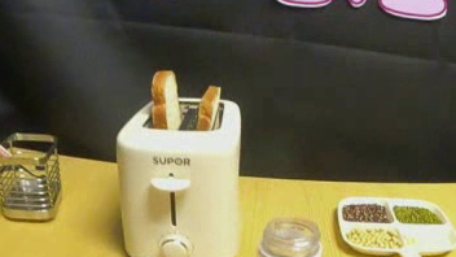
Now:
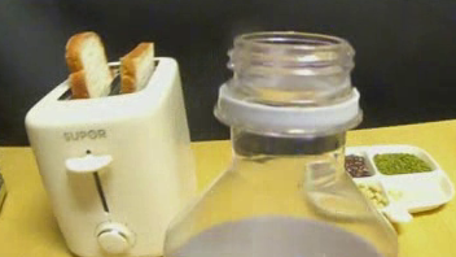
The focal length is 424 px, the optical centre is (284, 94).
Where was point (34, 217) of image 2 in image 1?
[93, 221]
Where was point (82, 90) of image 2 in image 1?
[161, 120]
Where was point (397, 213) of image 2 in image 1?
[408, 254]
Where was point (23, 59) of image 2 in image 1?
[87, 78]
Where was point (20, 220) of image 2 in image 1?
[78, 222]
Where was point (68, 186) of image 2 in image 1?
[146, 200]
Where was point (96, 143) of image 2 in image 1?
[179, 168]
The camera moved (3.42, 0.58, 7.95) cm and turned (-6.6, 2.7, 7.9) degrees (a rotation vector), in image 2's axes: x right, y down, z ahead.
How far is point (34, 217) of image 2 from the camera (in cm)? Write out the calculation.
Same point in image 1: (93, 221)
Lens distortion: too large to triangulate
Depth by eye ≈ 38.5 cm
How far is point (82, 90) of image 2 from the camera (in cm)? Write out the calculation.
Same point in image 1: (161, 120)
Lens distortion: too large to triangulate
Depth by eye ≈ 35.0 cm
